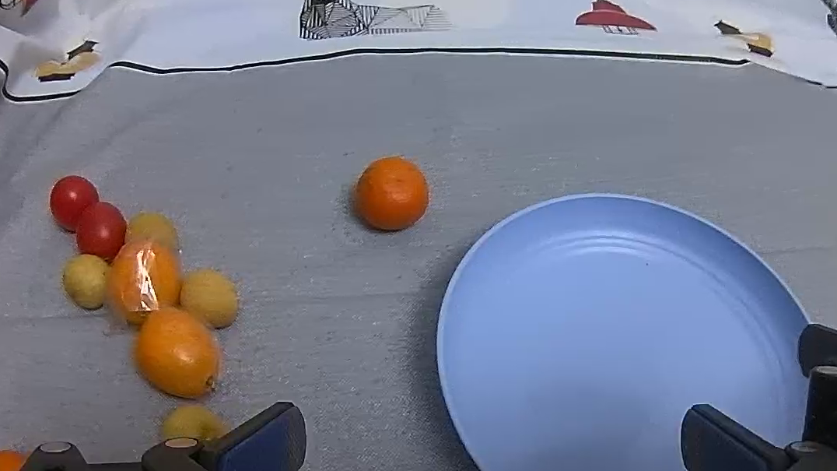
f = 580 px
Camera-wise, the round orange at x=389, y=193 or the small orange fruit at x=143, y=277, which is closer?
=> The small orange fruit.
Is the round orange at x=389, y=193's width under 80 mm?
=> Yes.
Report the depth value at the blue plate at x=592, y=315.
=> Approximately 297 mm.
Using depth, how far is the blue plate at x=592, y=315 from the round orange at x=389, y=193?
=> Approximately 124 mm.
